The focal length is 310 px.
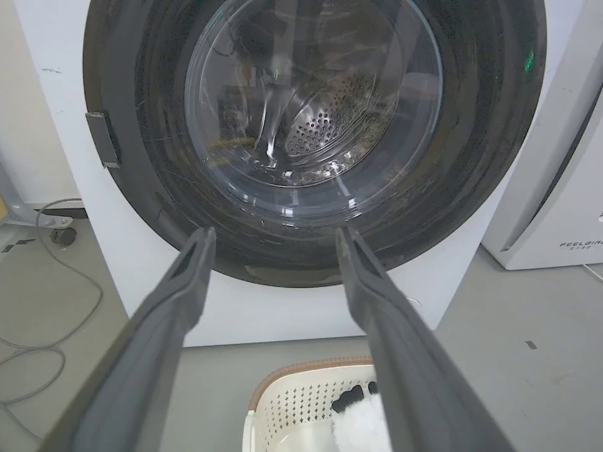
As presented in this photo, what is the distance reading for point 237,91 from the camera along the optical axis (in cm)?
37.1

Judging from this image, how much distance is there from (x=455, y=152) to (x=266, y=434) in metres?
0.48

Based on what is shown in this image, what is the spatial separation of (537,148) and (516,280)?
351 mm

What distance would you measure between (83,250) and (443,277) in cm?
94.6

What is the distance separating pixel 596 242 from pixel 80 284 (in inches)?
53.77

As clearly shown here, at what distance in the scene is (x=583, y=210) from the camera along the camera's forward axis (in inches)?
29.19

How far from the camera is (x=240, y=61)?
347 mm

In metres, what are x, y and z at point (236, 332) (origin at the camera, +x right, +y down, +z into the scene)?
(-0.127, 0.206, 0.592)

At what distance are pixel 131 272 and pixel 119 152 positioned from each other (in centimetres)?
22.3

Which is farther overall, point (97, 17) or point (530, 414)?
point (530, 414)

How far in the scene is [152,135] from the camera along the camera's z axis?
333mm

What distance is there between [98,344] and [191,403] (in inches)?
10.07

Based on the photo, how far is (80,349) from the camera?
61.5cm

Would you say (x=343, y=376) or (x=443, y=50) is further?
(x=343, y=376)

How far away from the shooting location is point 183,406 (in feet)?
1.77

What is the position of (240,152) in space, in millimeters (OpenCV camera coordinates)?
(-85, -101, 419)

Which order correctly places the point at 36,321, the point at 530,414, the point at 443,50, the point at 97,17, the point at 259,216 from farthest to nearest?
the point at 36,321, the point at 530,414, the point at 259,216, the point at 443,50, the point at 97,17

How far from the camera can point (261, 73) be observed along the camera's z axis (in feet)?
1.20

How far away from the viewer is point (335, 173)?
18.20 inches

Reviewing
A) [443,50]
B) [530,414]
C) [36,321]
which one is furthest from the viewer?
[36,321]

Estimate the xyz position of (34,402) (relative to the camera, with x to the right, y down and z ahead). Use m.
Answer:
(-0.493, 0.328, 0.524)

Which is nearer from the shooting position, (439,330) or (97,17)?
(97,17)

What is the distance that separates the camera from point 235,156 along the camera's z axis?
16.39 inches
